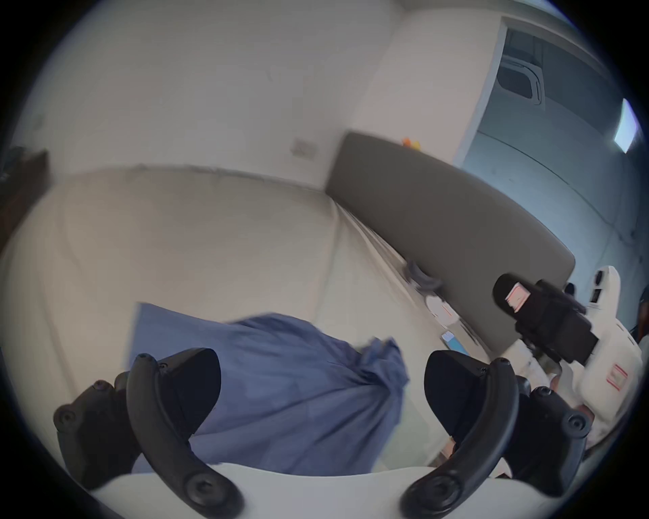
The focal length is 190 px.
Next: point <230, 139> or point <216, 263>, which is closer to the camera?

point <216, 263>

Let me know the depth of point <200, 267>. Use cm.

43.9 centimeters

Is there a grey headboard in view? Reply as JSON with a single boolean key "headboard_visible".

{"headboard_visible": true}

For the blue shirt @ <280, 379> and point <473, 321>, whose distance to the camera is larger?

point <473, 321>

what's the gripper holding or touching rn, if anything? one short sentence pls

The gripper doesn't appear to be holding anything, though its fingers are close to the blue cloth.

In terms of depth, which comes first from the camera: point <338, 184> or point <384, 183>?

point <384, 183>

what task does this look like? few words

Probably folding or picking up clothing

